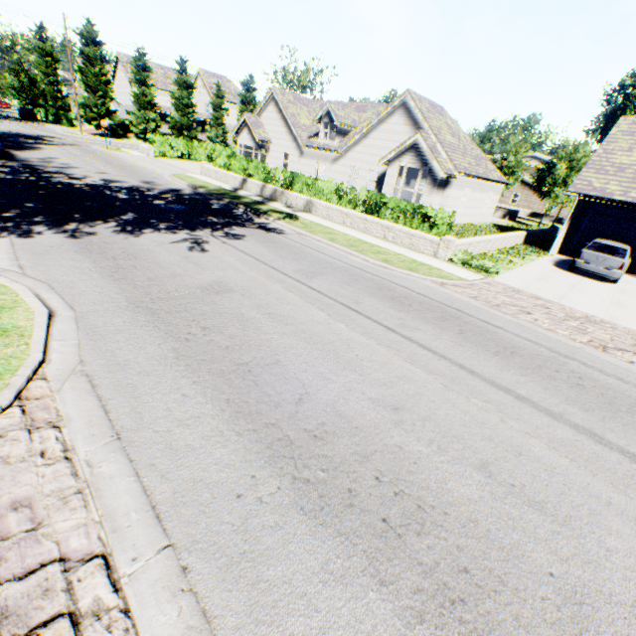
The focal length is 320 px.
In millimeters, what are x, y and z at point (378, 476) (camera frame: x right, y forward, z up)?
(665, 3520, -1754)

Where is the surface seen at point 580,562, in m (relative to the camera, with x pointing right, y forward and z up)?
(2.53, 3.06, -2.36)

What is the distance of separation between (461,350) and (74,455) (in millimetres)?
6310

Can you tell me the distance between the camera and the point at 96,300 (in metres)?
5.88

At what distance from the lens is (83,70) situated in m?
38.1

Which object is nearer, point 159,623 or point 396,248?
point 159,623

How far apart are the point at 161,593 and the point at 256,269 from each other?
712 cm

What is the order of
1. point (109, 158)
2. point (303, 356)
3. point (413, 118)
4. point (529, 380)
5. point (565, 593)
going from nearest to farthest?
point (565, 593) → point (303, 356) → point (529, 380) → point (413, 118) → point (109, 158)

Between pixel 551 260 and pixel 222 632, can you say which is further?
pixel 551 260

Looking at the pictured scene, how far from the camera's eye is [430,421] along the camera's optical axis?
4.45 meters

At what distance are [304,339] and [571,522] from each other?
13.9ft

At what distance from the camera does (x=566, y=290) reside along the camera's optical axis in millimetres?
12094

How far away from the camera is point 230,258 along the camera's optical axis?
9.00 metres

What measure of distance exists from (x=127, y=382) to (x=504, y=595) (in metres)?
4.58

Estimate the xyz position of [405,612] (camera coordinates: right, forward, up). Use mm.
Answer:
(686, 2480, -2298)

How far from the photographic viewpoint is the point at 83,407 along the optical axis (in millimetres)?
3680

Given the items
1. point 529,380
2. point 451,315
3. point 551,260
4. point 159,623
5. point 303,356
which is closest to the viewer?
point 159,623

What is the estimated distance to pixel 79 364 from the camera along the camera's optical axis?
4297mm

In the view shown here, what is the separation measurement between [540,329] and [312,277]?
19.8ft

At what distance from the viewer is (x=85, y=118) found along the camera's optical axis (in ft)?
132

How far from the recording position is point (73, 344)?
4633 millimetres

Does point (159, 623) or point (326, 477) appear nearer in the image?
point (159, 623)

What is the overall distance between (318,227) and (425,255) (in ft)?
16.0
